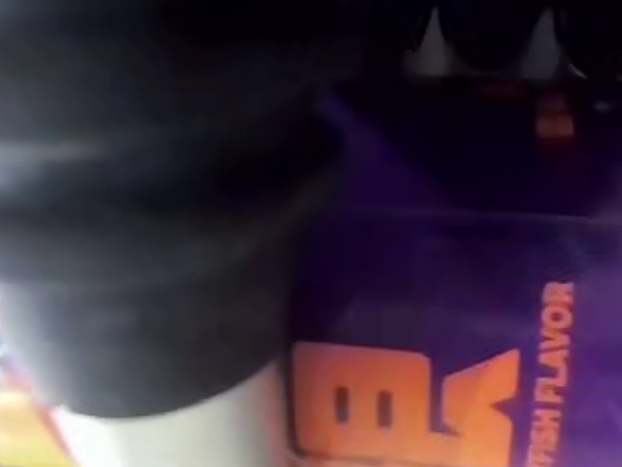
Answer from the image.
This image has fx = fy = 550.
[request] What's the range from the camera to pixel (x=582, y=350)? I need it in cm. Just the number.
[reply] 6.7
[request] Need depth of pixel (x=507, y=323) from the camera. I need it in cm. Just the number.
[reply] 6.9
[request] How much larger is the depth of pixel (x=0, y=354) than that of pixel (x=220, y=431)? I need it in cm. Just the number.
[reply] 2.1
